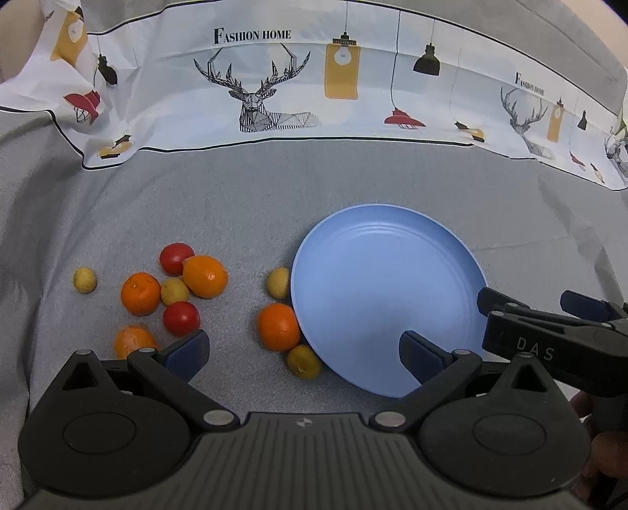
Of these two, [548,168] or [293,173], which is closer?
[293,173]

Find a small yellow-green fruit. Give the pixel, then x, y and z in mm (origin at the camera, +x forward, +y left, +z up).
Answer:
[303,362], at (214, 2, -75)

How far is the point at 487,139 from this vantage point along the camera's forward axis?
444 mm

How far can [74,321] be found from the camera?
0.721ft

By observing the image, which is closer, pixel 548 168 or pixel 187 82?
pixel 187 82

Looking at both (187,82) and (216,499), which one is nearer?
(216,499)

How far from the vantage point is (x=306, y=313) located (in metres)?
0.243

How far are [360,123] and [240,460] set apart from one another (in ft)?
1.553

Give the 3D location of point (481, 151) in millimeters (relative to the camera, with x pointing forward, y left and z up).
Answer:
(429, -316, 202)

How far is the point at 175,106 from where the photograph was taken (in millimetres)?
403

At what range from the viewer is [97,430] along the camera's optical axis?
0.045 metres

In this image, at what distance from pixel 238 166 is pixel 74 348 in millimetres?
285

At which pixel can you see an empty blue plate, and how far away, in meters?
(377, 275), 0.281 meters

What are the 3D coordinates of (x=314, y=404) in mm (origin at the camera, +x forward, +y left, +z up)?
(215, -7, -113)

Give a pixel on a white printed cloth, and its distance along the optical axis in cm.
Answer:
[314,79], 43.7 cm

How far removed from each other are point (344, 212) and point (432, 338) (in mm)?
152

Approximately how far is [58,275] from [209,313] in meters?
0.197

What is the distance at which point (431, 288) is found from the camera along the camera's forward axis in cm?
27.8

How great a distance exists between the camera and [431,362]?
0.325 feet

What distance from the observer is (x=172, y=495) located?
35 millimetres
